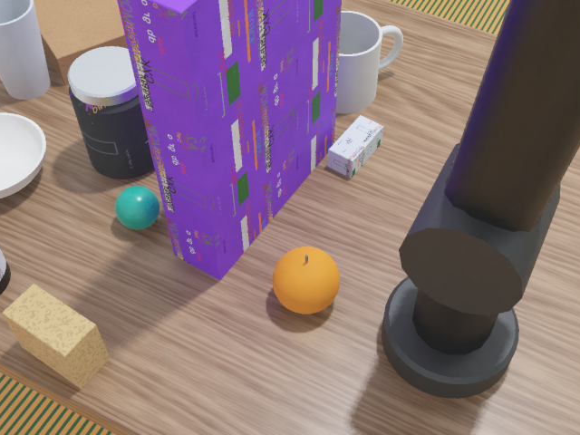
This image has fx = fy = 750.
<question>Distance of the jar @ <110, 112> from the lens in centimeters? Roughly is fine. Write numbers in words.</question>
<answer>Seventy-two centimetres.</answer>
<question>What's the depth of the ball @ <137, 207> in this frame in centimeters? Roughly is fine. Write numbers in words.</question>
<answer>Seventy-two centimetres.</answer>
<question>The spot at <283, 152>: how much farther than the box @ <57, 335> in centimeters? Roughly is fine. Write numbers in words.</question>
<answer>Ten centimetres.</answer>
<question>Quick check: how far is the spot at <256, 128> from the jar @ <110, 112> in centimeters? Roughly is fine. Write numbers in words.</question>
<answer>Sixteen centimetres.</answer>
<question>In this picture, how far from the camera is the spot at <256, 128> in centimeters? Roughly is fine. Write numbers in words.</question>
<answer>Sixty-four centimetres.</answer>
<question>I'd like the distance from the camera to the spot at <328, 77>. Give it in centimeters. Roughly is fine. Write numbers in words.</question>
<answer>Seventy-three centimetres.</answer>
